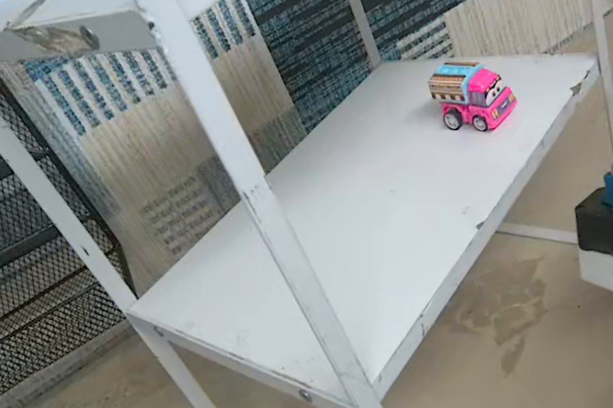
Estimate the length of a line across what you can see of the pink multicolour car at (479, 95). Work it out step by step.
Real size ≈ 5.4 cm
Edges: (430, 94), (514, 97)
Size in pixels = √((514 - 430)² + (97 - 94)²) = 84 px
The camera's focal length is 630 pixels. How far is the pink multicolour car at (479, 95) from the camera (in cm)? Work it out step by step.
Distance from the camera = focal length × real size / size in pixels = 630 × 5.4 / 84 = 40.5 cm
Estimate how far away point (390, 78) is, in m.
0.519
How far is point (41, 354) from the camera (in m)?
0.660
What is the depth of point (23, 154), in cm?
33.9
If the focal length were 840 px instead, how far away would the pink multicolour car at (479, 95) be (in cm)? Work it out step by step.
Distance from the camera = focal length × real size / size in pixels = 840 × 5.4 / 84 = 54.0 cm
